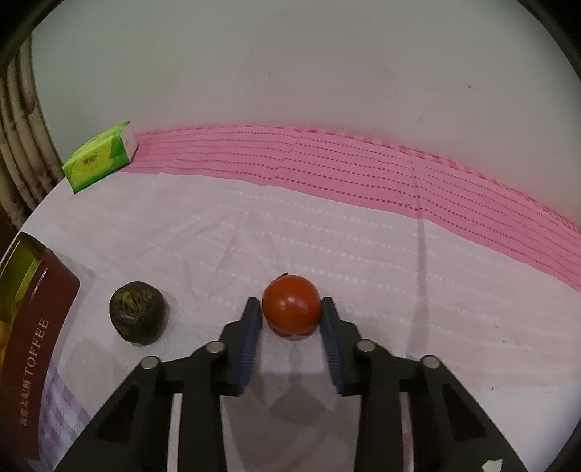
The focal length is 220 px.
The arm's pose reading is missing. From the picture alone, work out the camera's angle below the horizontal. 48 deg
